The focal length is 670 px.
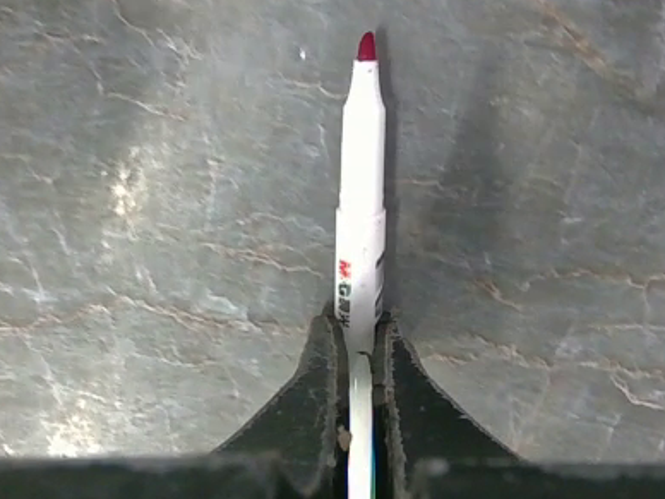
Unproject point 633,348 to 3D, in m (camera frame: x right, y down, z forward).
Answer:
(0.068, 0.023, 0.148)

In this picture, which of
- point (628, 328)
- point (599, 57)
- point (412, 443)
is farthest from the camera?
point (628, 328)

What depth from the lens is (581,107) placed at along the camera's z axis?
0.425 ft

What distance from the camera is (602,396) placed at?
0.503 feet

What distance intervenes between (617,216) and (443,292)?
0.040 meters

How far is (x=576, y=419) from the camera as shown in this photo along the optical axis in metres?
0.156

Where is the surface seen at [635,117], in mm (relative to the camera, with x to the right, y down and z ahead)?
(60, -26, 129)

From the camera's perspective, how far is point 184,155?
0.462 feet

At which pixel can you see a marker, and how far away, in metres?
(362, 182), 0.135 metres

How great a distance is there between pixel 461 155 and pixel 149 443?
0.105 m

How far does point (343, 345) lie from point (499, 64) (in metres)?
0.062

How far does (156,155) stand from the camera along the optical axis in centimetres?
14.1

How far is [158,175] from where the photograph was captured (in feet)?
0.470

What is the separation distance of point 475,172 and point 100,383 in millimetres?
102

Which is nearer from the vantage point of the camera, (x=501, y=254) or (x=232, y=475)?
(x=232, y=475)

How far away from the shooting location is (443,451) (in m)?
0.078

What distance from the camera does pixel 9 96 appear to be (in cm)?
14.0
